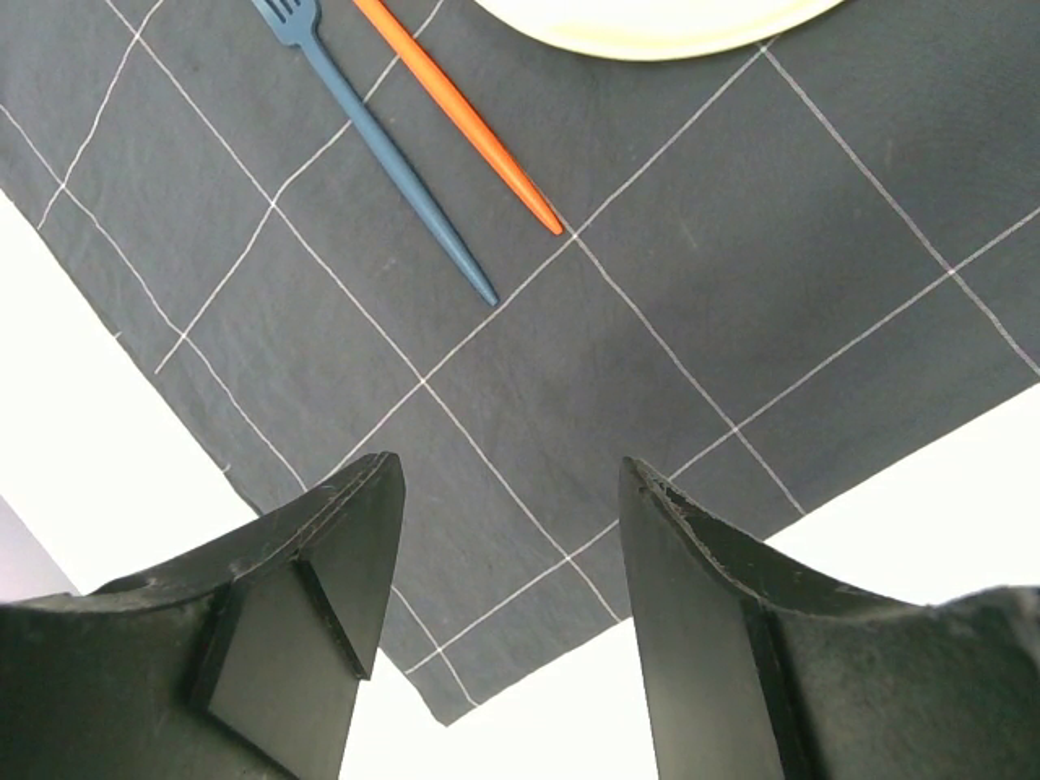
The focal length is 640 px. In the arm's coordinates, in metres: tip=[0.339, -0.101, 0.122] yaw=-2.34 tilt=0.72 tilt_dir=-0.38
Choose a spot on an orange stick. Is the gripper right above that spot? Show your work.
Orange stick: at (431, 77)
Spot straight below the gripper: (605, 379)
Offset right in the picture ≈ -0.068 m
Offset up in the picture ≈ 0.112 m
Picture right, in the arm's axes = (cos(yaw), sin(yaw)) = (cos(-2.34), sin(-2.34)) = (-0.696, -0.718)
Picture up, in the arm's axes = (-sin(yaw), cos(yaw)) = (0.718, -0.696)
Move = offset right · picture right + offset up · picture up = -0.068 · (-0.696, -0.718) + 0.112 · (0.718, -0.696) = (0.128, -0.029) m
Goal = tip + move = (0.339, -0.101) + (0.128, -0.029) = (0.467, -0.130) m
Length of the move = √(0.128² + (-0.029)²) = 0.131 m
Lined up (within 0.02 m)? 0.131 ≥ 0.02, so no
